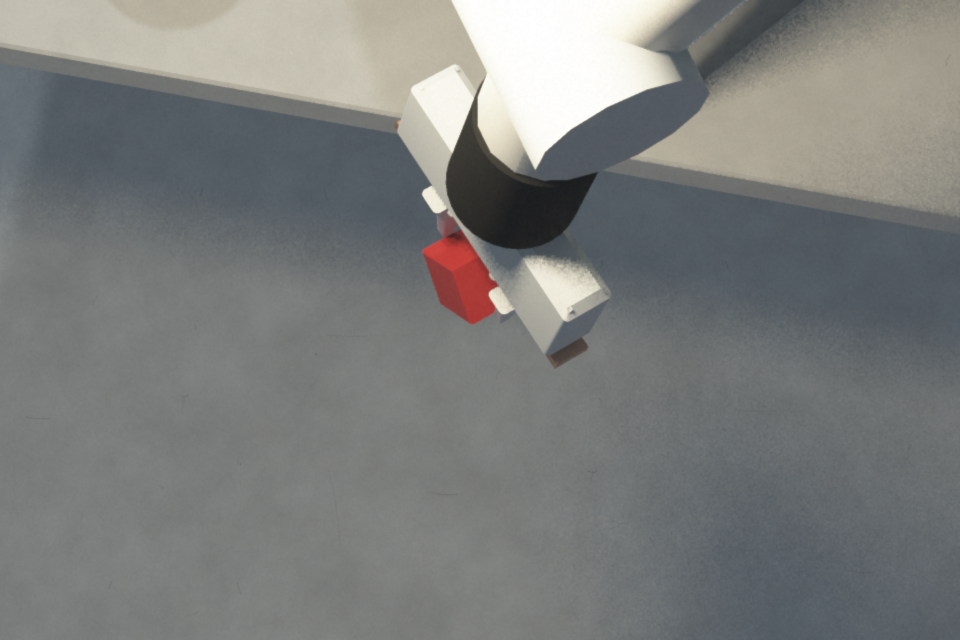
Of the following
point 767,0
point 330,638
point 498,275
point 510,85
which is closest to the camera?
point 510,85

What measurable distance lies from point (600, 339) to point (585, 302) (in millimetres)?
973

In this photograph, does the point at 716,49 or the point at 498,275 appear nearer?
the point at 498,275

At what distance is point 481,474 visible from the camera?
7.165ft

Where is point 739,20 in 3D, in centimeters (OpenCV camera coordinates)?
(13.2, -15.3, 150.4)

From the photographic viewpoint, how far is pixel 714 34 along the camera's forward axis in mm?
1493

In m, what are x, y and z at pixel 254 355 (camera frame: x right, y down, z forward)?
(-0.169, 0.027, 2.213)

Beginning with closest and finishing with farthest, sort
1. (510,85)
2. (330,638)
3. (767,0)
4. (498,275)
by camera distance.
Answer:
(510,85), (498,275), (767,0), (330,638)

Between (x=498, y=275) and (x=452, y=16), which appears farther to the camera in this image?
(x=452, y=16)

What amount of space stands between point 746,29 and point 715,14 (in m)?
0.46

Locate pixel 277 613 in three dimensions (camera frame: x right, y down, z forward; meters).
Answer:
(-0.148, 0.215, 2.158)

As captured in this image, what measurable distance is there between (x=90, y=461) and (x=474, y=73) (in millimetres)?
739

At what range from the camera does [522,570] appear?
2.16 meters

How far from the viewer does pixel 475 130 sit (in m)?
1.18

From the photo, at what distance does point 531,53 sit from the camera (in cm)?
108.3

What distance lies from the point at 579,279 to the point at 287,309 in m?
1.00

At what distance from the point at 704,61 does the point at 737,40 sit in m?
0.03

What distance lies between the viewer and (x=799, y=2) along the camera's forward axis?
1.56 metres

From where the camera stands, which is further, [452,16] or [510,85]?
[452,16]

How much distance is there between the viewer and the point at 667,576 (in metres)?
2.16

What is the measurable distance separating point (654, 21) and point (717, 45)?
1.477ft

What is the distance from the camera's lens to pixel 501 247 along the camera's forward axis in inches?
49.61

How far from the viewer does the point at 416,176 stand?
2250 millimetres
